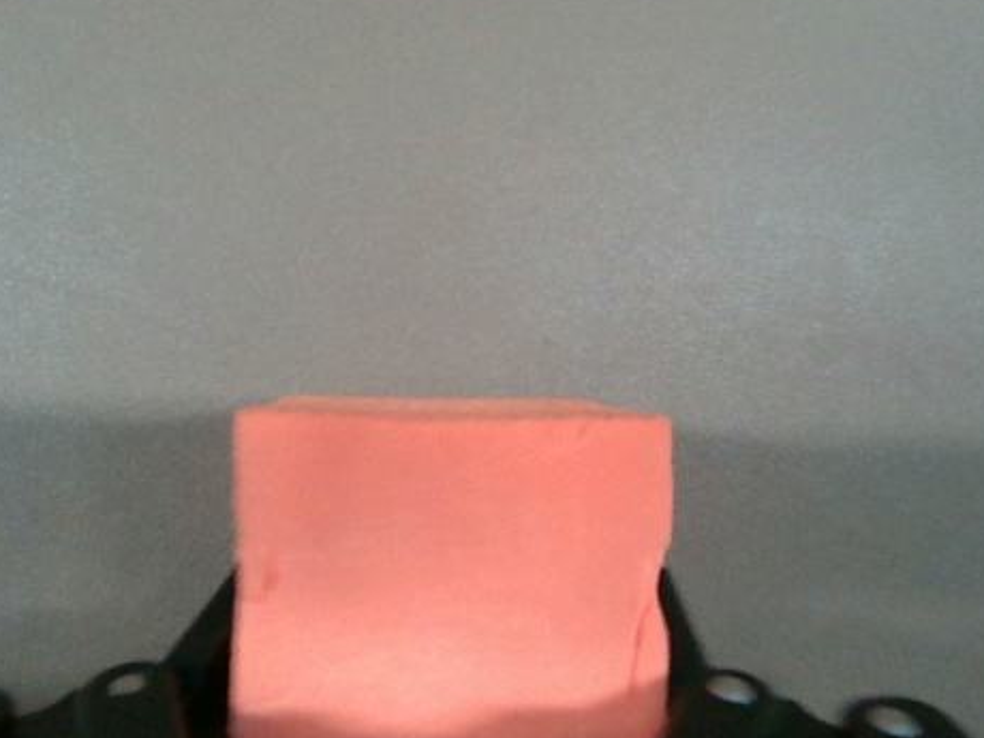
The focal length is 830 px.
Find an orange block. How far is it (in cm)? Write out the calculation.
Position in the image: (450, 636)
Edge pixels: (237, 610), (660, 614)
Size in the image = √((660 - 237)² + (614 - 610)²) = 423 px
Real size ≈ 5.9 cm
Depth = focal length × real size / size in the image = 830 × 5.9 / 423 = 11.6 cm
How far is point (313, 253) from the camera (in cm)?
16.7
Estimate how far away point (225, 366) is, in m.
0.163
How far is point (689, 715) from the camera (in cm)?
10.6
